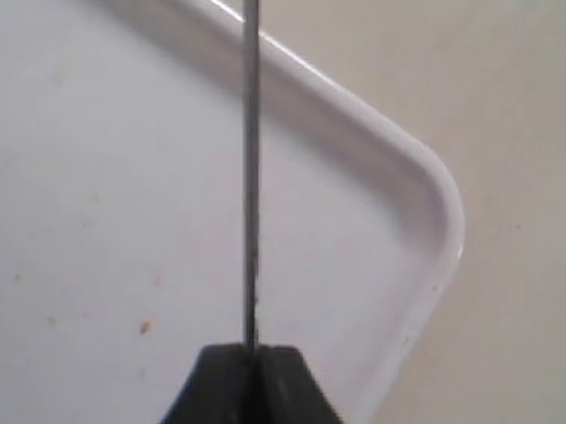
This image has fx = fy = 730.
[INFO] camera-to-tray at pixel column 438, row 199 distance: 24 cm
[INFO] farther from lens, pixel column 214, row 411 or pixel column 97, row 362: pixel column 97, row 362
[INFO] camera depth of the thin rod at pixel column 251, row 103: 22 cm
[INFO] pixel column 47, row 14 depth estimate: 20 cm
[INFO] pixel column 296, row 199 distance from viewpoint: 23 cm
